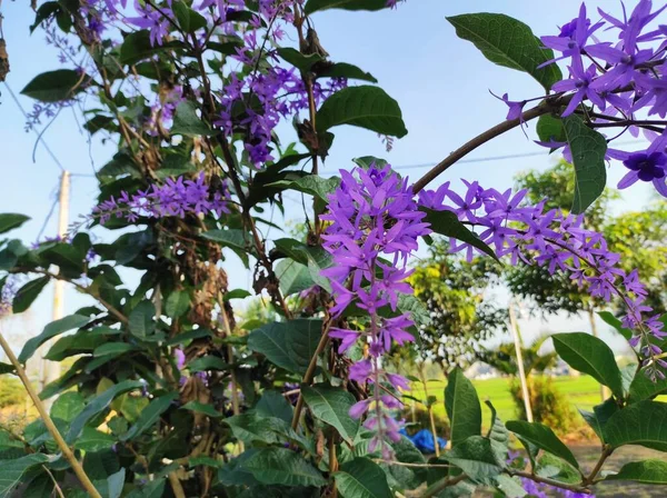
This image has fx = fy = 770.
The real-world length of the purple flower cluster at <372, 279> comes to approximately 8.5 inches.
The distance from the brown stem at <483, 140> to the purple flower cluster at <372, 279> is 5.5 inches.
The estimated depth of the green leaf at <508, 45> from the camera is 23.7 inches.
